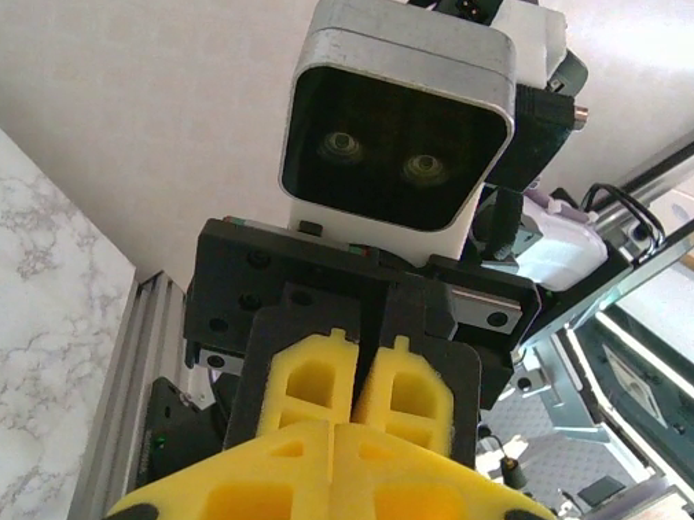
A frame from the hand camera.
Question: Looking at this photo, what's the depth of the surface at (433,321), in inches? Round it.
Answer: That's 5 inches.

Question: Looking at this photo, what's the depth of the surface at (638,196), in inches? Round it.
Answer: That's 31 inches.

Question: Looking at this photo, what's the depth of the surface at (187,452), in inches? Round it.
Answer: That's 16 inches.

